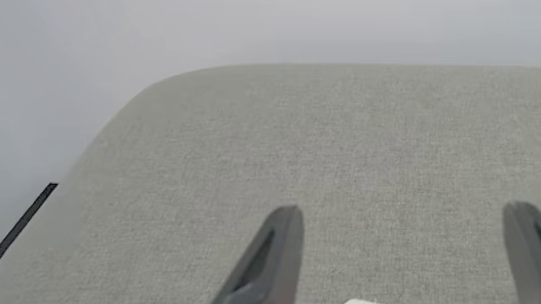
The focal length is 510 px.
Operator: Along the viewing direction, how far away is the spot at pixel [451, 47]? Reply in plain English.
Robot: 54.7cm or so.
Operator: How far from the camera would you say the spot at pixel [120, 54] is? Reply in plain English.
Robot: That's 67.8cm.
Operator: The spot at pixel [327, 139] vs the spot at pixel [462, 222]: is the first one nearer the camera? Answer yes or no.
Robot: no
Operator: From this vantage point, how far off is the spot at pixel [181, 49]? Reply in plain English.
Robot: Roughly 64.9cm.
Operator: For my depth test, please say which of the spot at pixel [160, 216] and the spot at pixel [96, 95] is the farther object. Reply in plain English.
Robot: The spot at pixel [96, 95] is further away.
